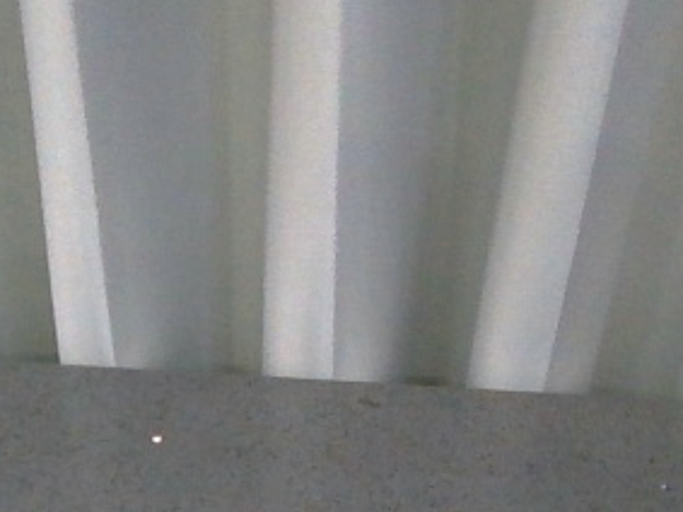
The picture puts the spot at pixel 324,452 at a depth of 58.9 centimetres.
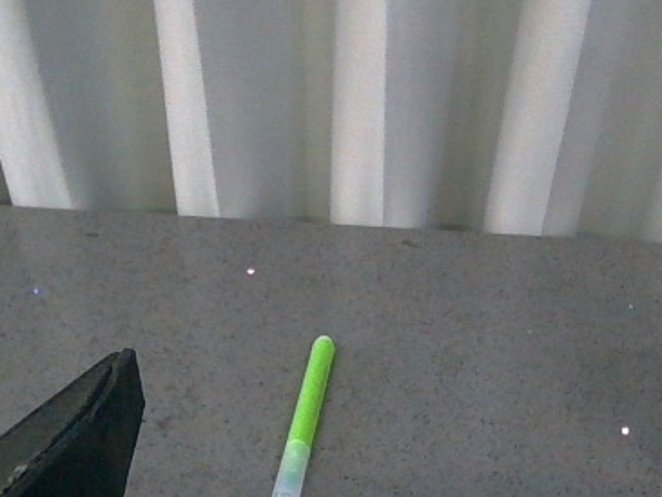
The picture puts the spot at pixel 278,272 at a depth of 60.7 centimetres.
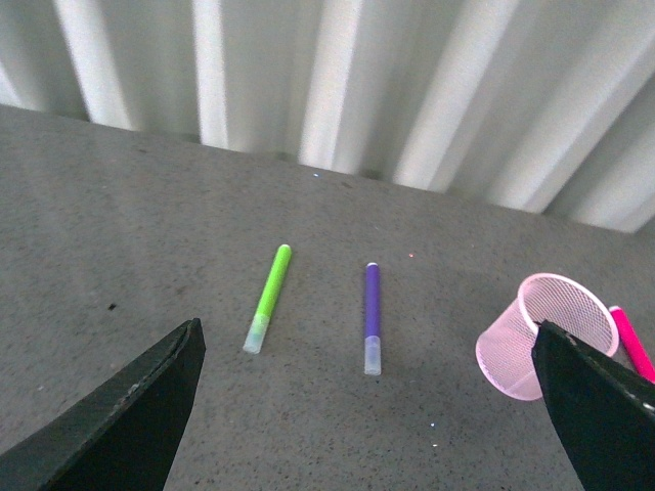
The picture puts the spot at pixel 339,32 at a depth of 45.7 centimetres.
